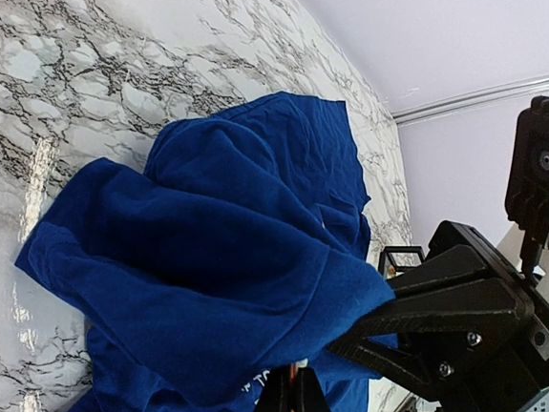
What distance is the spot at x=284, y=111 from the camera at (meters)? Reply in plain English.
Its depth is about 0.330 m.

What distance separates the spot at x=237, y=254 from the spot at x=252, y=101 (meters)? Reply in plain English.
Straight line: 0.231 m.

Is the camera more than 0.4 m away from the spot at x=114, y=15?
No.

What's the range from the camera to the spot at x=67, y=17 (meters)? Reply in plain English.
Roughly 0.160 m from the viewpoint.

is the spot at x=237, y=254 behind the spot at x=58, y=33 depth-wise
No.

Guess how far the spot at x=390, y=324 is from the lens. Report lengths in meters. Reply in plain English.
The spot at x=390, y=324 sits about 0.103 m away.

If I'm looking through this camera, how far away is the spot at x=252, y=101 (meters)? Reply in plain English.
The spot at x=252, y=101 sits about 0.310 m away.

